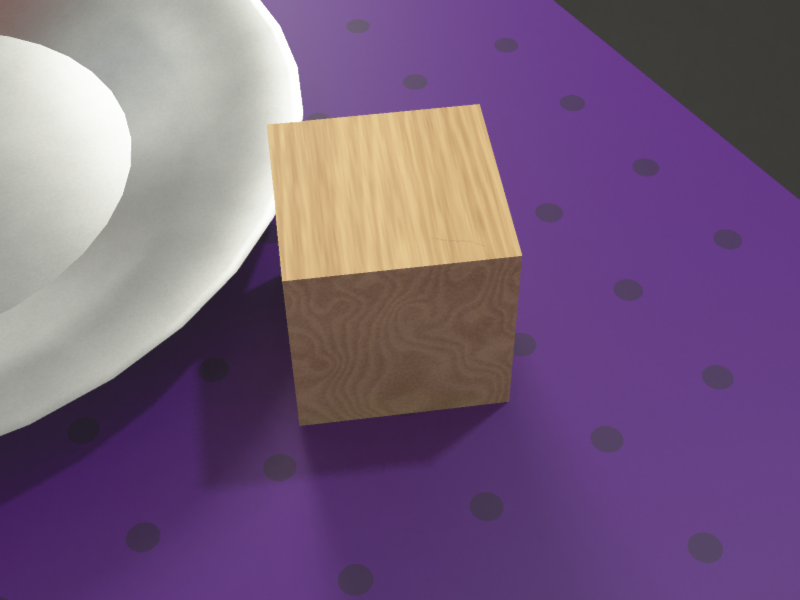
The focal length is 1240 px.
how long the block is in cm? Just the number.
7.5
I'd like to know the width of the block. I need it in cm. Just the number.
5.3
